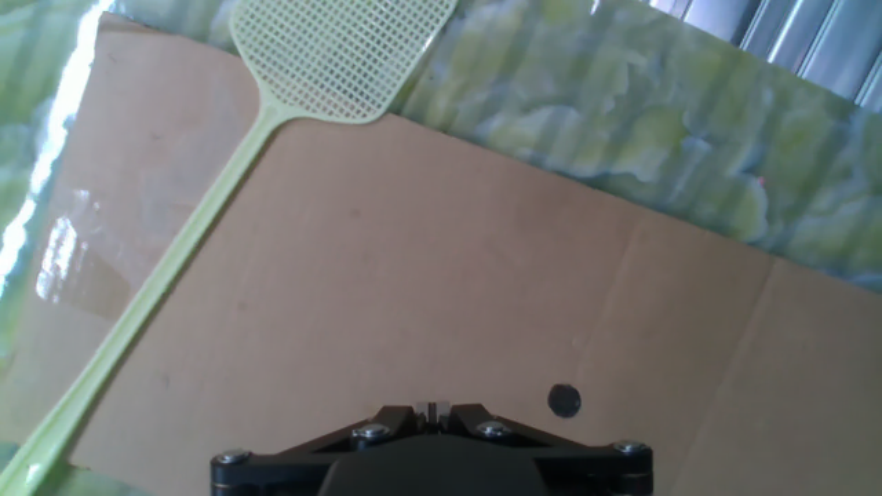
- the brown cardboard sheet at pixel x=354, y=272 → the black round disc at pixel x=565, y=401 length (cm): 15.8
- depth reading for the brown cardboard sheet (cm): 39.2
